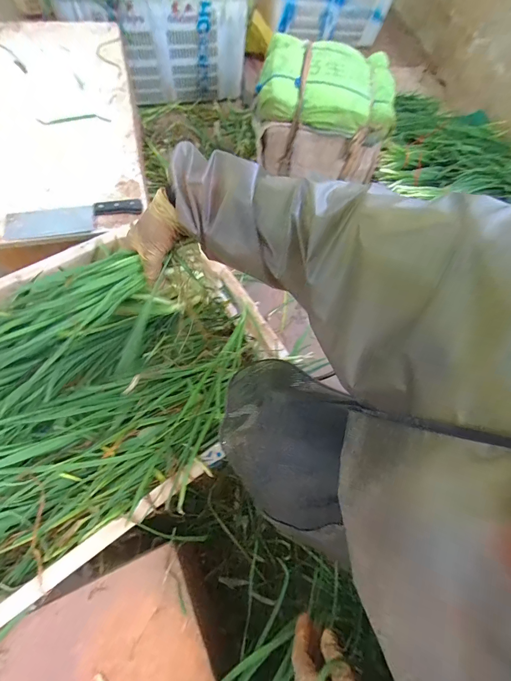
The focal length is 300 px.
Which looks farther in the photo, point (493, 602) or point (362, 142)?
point (362, 142)

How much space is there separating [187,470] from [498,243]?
0.452 metres

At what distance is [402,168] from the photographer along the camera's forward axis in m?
1.078

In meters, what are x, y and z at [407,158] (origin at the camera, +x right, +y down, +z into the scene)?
(0.538, -0.645, 1.077)

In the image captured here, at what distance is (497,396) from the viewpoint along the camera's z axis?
0.576 ft

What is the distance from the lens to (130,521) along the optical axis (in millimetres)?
426

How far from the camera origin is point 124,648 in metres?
0.411

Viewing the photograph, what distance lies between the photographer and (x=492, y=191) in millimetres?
951

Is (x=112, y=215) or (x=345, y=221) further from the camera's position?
(x=112, y=215)

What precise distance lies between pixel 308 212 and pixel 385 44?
1.827m

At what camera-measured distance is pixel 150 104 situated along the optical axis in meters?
1.201

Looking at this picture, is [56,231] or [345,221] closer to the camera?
[345,221]

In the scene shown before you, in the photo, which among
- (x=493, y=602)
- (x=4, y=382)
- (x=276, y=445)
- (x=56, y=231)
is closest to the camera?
(x=493, y=602)

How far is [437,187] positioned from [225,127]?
2.622 ft

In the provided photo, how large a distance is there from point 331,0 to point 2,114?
1.280 m

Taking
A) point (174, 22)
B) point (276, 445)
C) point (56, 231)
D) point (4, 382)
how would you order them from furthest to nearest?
point (174, 22) → point (56, 231) → point (4, 382) → point (276, 445)

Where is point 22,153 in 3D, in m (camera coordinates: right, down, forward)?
(-0.538, -0.432, 0.703)

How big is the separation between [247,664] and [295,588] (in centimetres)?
20.9

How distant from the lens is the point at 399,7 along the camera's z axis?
1.220 meters

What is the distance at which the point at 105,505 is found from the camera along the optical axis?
47.4cm

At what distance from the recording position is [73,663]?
15.71 inches

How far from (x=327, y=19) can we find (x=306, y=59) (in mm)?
698

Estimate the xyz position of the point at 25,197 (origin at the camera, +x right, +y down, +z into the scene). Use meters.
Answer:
(-0.494, -0.307, 0.652)
